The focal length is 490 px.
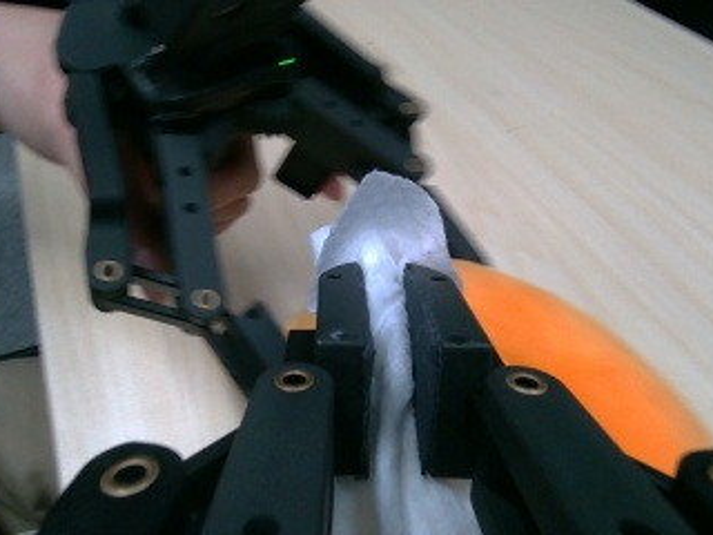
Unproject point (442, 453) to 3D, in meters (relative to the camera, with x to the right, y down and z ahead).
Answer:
(0.013, 0.029, 0.076)

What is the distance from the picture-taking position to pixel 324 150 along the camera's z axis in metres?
0.155

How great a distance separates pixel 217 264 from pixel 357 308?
1.93 inches

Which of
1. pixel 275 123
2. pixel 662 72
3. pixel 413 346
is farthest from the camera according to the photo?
pixel 662 72

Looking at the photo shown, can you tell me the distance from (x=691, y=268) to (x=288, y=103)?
0.259 metres

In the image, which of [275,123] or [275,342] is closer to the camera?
[275,342]

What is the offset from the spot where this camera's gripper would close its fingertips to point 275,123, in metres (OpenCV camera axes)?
(-0.029, -0.051, 0.036)

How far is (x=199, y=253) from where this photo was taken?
0.383ft

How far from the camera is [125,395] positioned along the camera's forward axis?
20.6 cm

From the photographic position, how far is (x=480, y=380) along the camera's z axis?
72mm

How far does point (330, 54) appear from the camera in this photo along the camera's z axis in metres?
0.156

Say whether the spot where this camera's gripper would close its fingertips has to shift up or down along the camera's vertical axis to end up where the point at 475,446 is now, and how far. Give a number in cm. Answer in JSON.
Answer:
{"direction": "down", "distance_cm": 2.1}

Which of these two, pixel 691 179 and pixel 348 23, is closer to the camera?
pixel 691 179

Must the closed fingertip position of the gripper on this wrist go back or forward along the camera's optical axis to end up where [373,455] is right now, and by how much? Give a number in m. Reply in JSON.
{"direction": "back", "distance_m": 0.031}

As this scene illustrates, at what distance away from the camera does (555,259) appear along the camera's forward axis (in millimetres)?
280

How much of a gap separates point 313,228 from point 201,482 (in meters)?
0.224

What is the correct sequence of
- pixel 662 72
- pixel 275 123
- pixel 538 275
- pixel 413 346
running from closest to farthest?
pixel 413 346 → pixel 275 123 → pixel 538 275 → pixel 662 72

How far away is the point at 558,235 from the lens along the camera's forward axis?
293 millimetres

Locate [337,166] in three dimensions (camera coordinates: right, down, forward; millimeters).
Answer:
(-6, -33, 159)

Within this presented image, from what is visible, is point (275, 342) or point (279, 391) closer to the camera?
point (279, 391)

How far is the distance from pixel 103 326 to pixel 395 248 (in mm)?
173

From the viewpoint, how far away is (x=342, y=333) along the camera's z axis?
0.251 ft

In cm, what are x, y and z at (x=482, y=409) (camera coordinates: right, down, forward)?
(1.8, 2.0, 6.9)

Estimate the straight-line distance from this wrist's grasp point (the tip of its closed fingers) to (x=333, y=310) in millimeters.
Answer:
30

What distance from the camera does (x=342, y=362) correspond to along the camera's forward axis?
0.074 metres

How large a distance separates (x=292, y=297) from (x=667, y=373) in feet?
0.609

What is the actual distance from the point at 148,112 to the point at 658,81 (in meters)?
0.445
